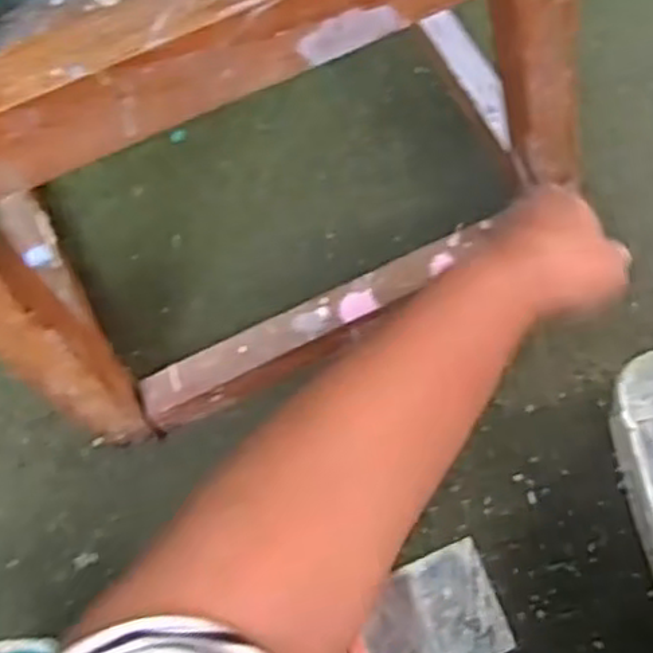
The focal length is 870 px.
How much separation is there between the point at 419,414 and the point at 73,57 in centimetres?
18.4

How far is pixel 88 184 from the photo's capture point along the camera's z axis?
719 mm

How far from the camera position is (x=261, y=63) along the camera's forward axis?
354 mm

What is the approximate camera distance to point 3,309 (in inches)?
16.93

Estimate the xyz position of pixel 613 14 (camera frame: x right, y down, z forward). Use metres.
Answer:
(0.244, -0.266, 0.707)

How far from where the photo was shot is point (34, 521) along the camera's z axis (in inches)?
25.70

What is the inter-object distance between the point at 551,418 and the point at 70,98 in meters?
0.41

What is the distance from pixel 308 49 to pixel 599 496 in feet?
1.28

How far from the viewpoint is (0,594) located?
0.65m

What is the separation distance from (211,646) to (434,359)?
5.58 inches

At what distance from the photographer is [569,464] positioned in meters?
0.60

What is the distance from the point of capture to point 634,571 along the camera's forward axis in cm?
57.4

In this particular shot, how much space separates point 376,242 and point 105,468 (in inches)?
10.19

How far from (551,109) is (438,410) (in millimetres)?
209

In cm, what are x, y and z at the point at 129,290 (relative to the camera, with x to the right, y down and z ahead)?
(-14.2, -2.7, 68.1)

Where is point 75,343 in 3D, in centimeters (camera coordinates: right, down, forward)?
(-13.4, 0.9, 50.4)

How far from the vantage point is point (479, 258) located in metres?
0.38

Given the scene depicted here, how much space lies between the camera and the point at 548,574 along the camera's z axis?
0.59 m
